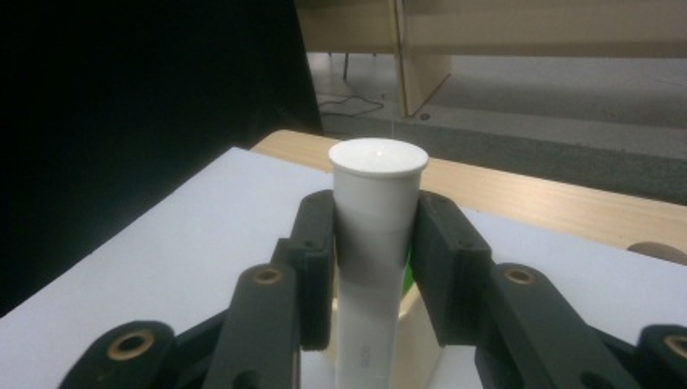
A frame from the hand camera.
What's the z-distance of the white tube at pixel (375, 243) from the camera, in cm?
Approximately 8.6 cm

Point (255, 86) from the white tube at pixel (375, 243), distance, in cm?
Approximately 113.6 cm

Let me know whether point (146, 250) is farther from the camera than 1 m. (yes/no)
No

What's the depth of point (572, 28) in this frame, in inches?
Approximately 50.2 in

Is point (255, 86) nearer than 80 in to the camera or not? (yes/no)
Yes

